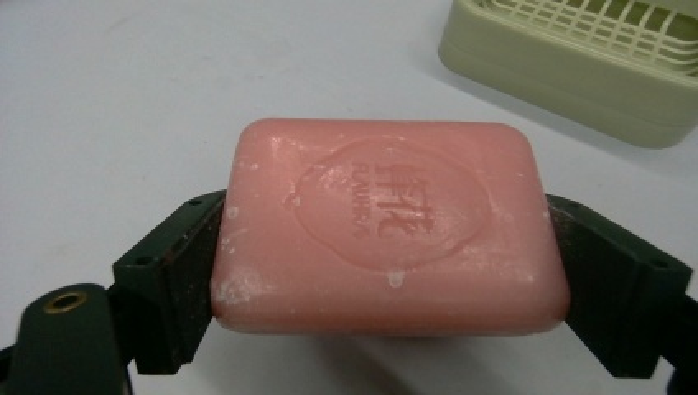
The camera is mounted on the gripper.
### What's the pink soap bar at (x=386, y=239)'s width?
About 49 mm across.

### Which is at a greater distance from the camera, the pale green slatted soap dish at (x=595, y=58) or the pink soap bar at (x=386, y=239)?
It's the pale green slatted soap dish.

